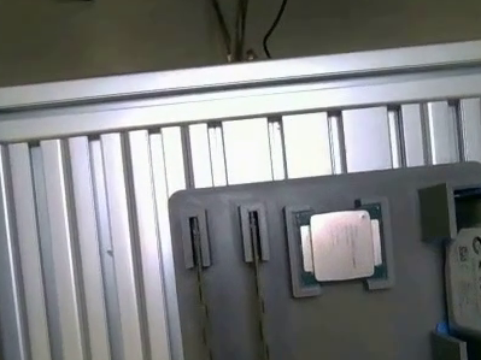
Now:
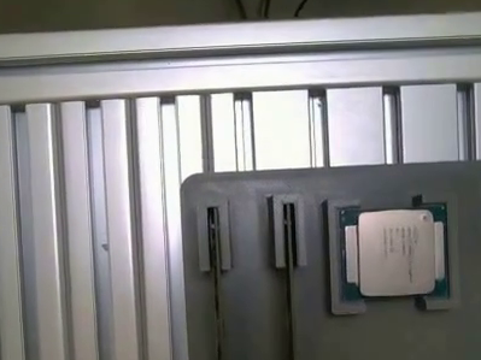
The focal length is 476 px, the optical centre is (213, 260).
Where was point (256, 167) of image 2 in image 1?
[228, 182]
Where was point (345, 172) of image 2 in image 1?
[298, 183]
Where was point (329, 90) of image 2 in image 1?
[284, 117]
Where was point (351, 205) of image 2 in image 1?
[304, 209]
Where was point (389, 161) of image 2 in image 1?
[335, 171]
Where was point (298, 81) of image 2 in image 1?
[258, 111]
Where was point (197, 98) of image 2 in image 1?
[177, 128]
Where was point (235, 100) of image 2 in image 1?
[209, 128]
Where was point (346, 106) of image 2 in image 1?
[299, 128]
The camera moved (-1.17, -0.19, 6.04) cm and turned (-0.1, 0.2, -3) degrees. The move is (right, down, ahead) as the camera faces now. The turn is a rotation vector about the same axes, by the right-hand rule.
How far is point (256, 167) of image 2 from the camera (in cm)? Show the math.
Match in image 1: (228, 182)
Lens distortion: small
With the camera's turn undone = (228, 182) rotated by (0.1, -0.2, 3) degrees = (230, 182)
Disparity in x = 230 - 256 = -26 px
Pixels from centre = 230 - 213 = 17 px
Depth = (focal length * move right - pixels from centre * move ahead) / disparity = (476 * (-1.17) - 17 * 6.04) / (-26) = (-556.92 - 102.68) / (-26) = -659.6 / (-26) = 25.4 cm
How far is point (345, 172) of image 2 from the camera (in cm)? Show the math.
Match in image 1: (298, 183)
Lens distortion: small
With the camera's turn undone = (298, 183) rotated by (0.1, -0.2, 3) degrees = (300, 187)
Disparity in x = 300 - 345 = -45 px
Pixels from centre = 300 - 213 = 87 px
Depth = (focal length * move right - pixels from centre * move ahead) / disparity = (476 * (-1.17) - 87 * 6.04) / (-45) = (-556.92 - 525.48) / (-45) = -1082.4 / (-45) = 24.1 cm
